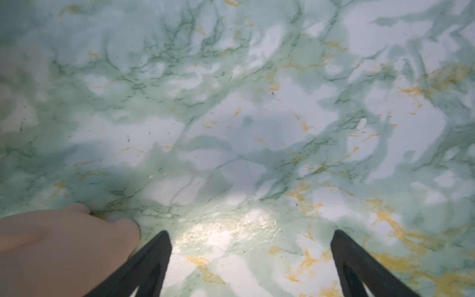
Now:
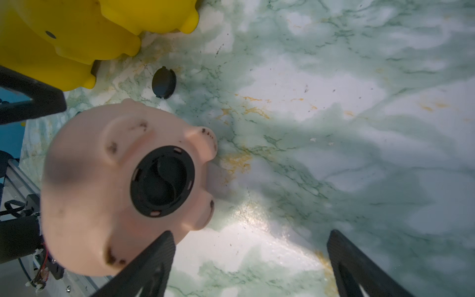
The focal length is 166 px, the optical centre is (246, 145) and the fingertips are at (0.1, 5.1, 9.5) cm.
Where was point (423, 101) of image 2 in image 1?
[204, 123]
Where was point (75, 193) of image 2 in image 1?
out of view
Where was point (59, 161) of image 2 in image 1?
out of view
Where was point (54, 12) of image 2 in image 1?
out of view
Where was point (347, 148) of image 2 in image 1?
[176, 173]
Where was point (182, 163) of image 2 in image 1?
out of view
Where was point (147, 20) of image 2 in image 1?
out of view
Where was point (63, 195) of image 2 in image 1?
out of view
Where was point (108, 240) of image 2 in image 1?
out of view
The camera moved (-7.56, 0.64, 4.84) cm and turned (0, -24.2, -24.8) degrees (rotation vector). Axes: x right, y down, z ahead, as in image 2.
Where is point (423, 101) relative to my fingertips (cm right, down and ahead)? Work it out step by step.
In image 1: (204, 123)
Lens distortion: small
With the camera's turn undone = (204, 123) rotated by (0, 24.2, 24.8) degrees = (286, 123)
Parallax in x = 286 − 423 = -137 px
Pixels from centre = 286 − 246 = 40 px
Depth = (focal length × move right − pixels from centre × move ahead) ÷ parallax = (166 × (-7.56) − 40 × 4.84) ÷ (-137) = (-1254.96 − 193.6) ÷ (-137) = -1448.56 ÷ (-137) = 10.6 cm
Right of the camera ≈ 11.3 cm
Down from the camera ≈ -2.6 cm
Offset = (right, down, depth) − fingertips = (11.3, -2.6, 10.6) − (0.1, 5.1, 9.5) = (11.2, -7.7, 1.1) cm
Between the fingers? no
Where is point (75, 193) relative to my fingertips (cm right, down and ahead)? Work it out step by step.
In image 1: out of view, so can't triangulate
Estimated depth ≈ 8.3 cm
Right of the camera = (x − centre x) × depth ÷ focal length = (75 − 246) × 8.3 ÷ 166 = -8.6 cm
Down from the camera = (y − centre y) × depth ÷ focal length = (193 − 145) × 8.3 ÷ 166 = 2.4 cm
Offset = (right, down, depth) − fingertips = (-8.6, 2.4, 8.3) − (0.1, 5.1, 9.5) = (-8.7, -2.7, -1.2) cm
Between the fingers? no
